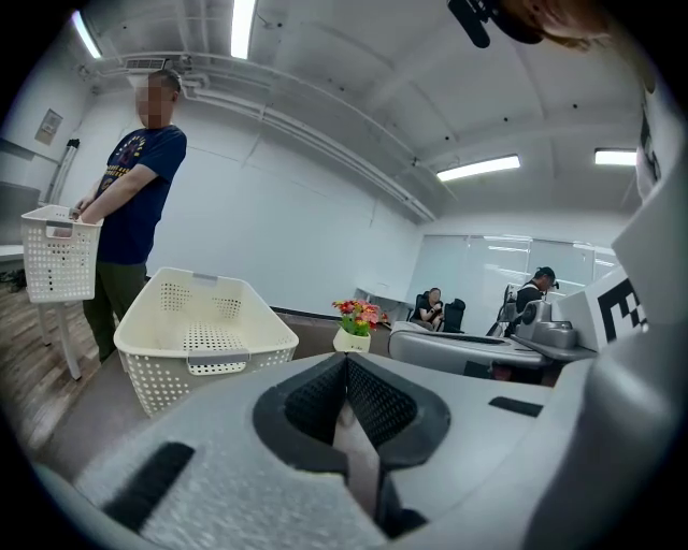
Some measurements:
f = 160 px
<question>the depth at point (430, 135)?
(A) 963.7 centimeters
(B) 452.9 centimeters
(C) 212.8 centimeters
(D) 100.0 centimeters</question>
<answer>C</answer>
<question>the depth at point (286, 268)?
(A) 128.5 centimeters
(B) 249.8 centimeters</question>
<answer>B</answer>
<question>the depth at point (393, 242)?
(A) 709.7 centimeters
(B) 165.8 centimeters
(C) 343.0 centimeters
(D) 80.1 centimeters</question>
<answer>C</answer>
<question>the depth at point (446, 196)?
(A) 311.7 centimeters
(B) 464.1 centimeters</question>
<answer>A</answer>
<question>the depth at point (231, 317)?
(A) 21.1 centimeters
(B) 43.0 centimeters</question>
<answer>B</answer>
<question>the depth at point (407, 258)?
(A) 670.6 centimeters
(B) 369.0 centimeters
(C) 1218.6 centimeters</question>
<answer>B</answer>
